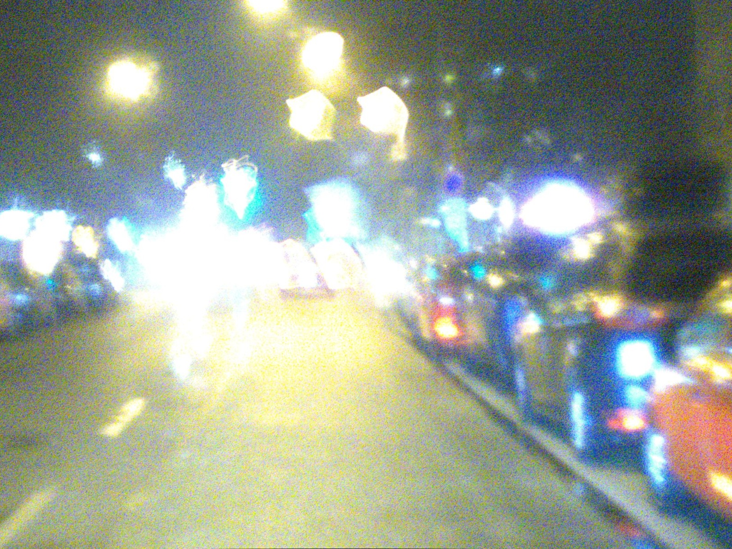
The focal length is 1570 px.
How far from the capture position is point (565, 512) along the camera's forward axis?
9261 millimetres

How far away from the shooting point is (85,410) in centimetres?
1471

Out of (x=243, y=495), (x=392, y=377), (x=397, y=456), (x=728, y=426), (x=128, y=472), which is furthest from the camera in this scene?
(x=392, y=377)

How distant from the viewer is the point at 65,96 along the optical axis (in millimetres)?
41608

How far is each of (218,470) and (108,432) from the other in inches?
98.4

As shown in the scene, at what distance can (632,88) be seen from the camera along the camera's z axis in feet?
117

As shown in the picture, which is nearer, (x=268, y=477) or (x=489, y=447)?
(x=268, y=477)

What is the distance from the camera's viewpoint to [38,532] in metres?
8.43

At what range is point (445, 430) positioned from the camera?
13245 mm

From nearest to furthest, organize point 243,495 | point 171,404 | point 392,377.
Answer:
1. point 243,495
2. point 171,404
3. point 392,377

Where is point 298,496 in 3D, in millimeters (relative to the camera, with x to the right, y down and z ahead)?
(-425, 1381, 9829)

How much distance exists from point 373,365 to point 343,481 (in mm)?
10819

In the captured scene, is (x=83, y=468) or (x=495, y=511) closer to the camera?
(x=495, y=511)

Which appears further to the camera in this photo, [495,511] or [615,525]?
[495,511]

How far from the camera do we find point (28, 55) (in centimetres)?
4131

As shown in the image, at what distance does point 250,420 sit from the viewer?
13716 mm

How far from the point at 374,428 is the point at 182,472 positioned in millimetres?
3069

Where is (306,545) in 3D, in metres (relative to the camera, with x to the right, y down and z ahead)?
(-0.31, 1.42, 8.29)

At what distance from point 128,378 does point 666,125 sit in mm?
21363

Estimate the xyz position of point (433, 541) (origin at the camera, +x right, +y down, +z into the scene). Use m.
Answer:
(0.35, 1.40, 8.29)

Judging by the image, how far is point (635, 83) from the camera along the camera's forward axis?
35670 mm

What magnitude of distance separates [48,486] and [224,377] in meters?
7.79

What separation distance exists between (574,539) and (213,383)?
9.67 meters
